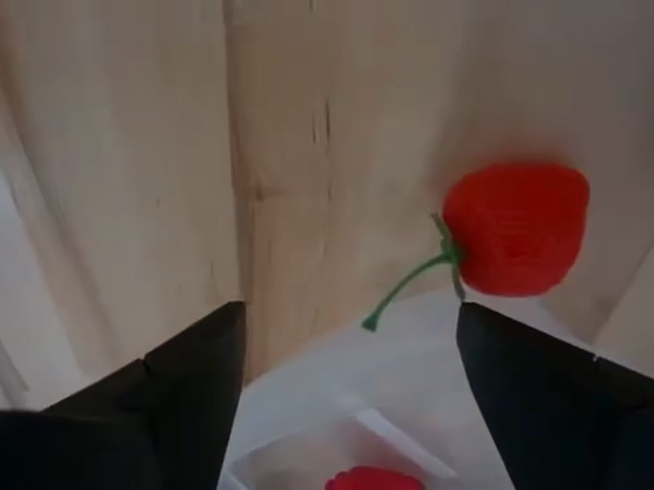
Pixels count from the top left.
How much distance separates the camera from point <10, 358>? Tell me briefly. Along the camera's viewing axis, point <10, 358> is 0.236 metres out.
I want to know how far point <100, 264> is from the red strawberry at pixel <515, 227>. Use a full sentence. The actual distance between point <100, 264> and the red strawberry at pixel <515, 227> is close to 0.161 metres.
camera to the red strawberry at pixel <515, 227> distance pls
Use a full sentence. The depth of the red strawberry at pixel <515, 227> is 0.113 metres.
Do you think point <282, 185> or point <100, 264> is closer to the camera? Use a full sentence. Looking at point <282, 185> and point <100, 264>, what sits nearer the lens is point <282, 185>.
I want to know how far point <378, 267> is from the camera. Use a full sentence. The estimated depth of point <378, 267> from the camera is 0.162 metres.
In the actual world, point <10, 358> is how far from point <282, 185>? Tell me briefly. The estimated distance from point <282, 185> to point <10, 358> is 0.201 metres.
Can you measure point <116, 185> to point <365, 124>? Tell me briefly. Point <116, 185> and point <365, 124> sit about 0.093 metres from each other.
